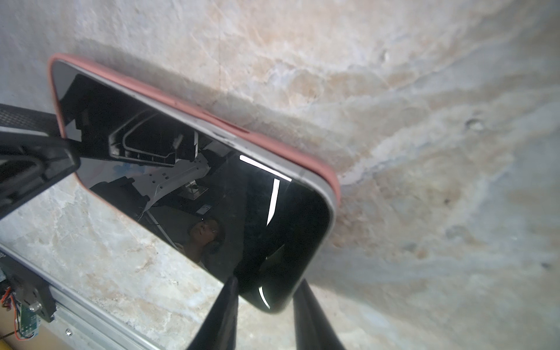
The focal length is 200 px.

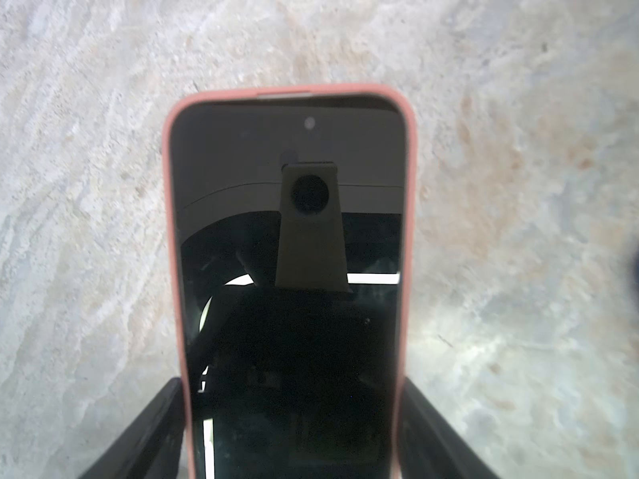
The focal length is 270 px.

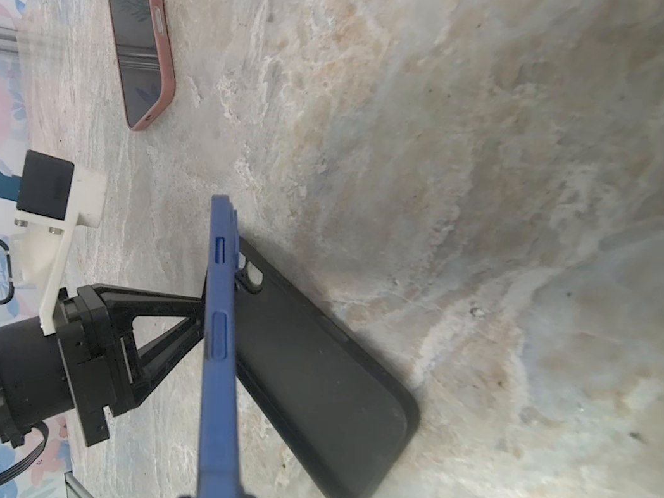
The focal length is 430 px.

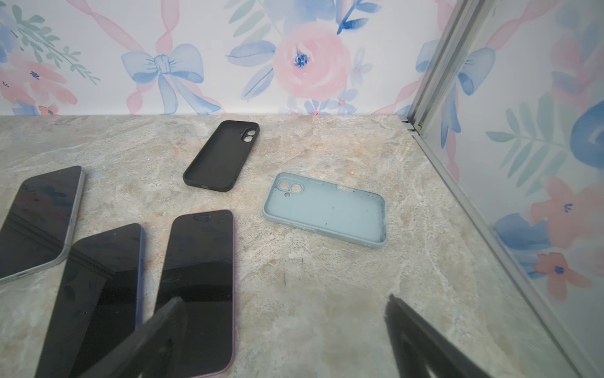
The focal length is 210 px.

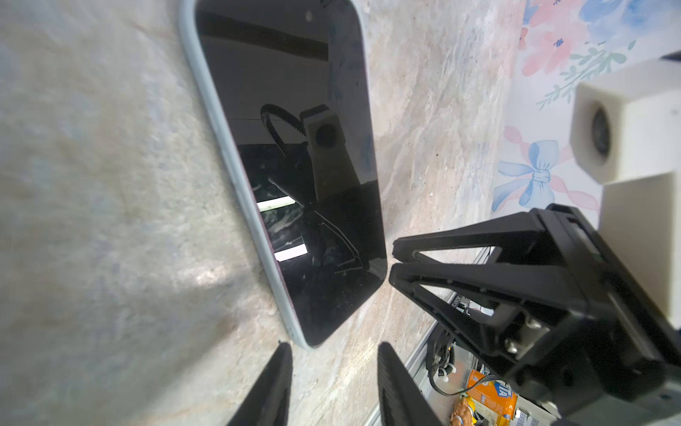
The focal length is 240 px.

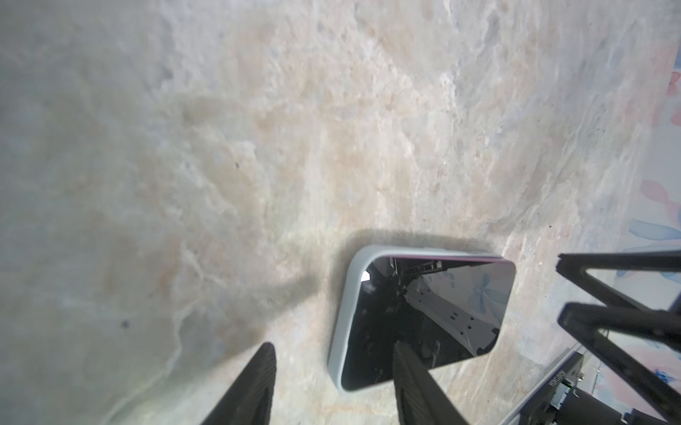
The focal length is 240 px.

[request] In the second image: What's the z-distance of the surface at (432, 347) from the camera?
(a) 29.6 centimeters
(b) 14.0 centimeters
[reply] b
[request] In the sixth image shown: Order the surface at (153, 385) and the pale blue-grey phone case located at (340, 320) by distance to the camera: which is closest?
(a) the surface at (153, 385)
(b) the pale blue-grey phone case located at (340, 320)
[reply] a
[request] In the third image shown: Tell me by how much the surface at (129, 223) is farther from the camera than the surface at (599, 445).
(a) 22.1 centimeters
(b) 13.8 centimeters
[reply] a
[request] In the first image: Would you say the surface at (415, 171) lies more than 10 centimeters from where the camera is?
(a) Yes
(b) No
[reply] b
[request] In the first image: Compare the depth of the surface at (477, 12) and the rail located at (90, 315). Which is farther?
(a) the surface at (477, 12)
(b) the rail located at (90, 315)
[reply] b
